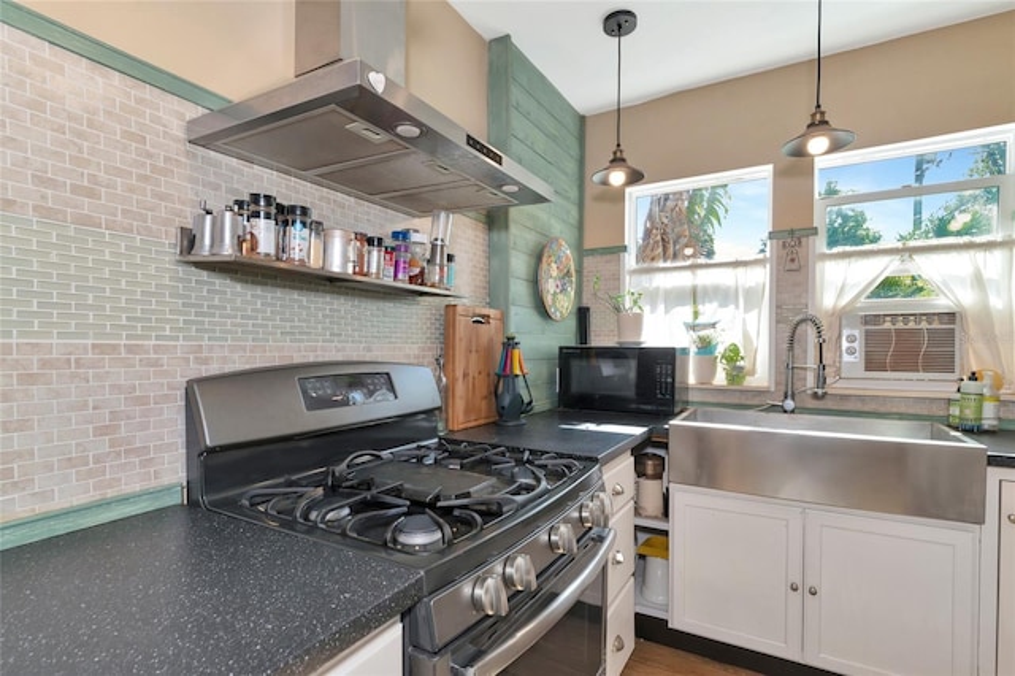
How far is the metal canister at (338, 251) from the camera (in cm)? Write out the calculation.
Edge pixels: (338, 228), (337, 272)
Real size ≈ 11.7 cm
Apparent size = √((338 − 337)² + (272 − 228)²) = 44 px
Focal length ≈ 490 px
Depth = focal length × real size / apparent size = 490 × 11.7 / 44 = 130.3 cm
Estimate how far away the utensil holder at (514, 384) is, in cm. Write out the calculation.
Edge pixels: (508, 335), (517, 422)
Real size ≈ 36.6 cm
Apparent size = √((517 − 508)² + (422 − 335)²) = 87 px
Depth = focal length × real size / apparent size = 490 × 36.6 / 87 = 206.1 cm
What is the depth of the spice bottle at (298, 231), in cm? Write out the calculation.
Edge pixels: (297, 204), (295, 264)
Real size ≈ 14.8 cm
Apparent size = √((297 − 295)² + (264 − 204)²) = 60 px
Depth = focal length × real size / apparent size = 490 × 14.8 / 60 = 120.9 cm
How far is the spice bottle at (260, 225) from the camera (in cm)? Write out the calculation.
Edge pixels: (262, 193), (262, 256)
Real size ≈ 14.8 cm
Apparent size = 256 − 193 = 63 px
Depth = focal length × real size / apparent size = 490 × 14.8 / 63 = 115.1 cm
